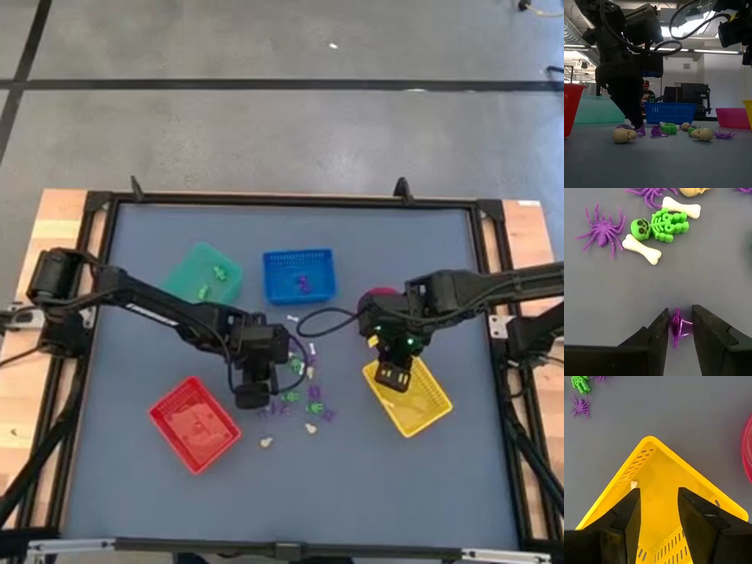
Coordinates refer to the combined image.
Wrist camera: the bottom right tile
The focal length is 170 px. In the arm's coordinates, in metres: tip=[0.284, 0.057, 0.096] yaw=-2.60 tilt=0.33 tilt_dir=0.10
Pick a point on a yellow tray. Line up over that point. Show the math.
Yellow tray: at (658, 480)
Where the gripper would land: (676, 467)
Gap right in the picture ~ -0.021 m
Gap up in the picture ~ -0.017 m
Picture right, in the arm's axes = (cos(yaw), sin(yaw)) = (cos(-2.60), sin(-2.60)) = (-0.857, -0.516)
Picture up, in the arm's axes = (-sin(yaw), cos(yaw)) = (0.516, -0.857)
Move = gap right * picture right + gap up * picture up = -0.021 * (-0.857, -0.516) + (-0.017) * (0.516, -0.857) = (0.009, 0.025) m
Target = tip + move = (0.284, 0.057) + (0.009, 0.025) = (0.293, 0.082) m
Length of the move = sqrt(0.009**2 + 0.025**2) = 0.027 m
Lined up already (within 0.02 m)? 0.027 >= 0.02, so no
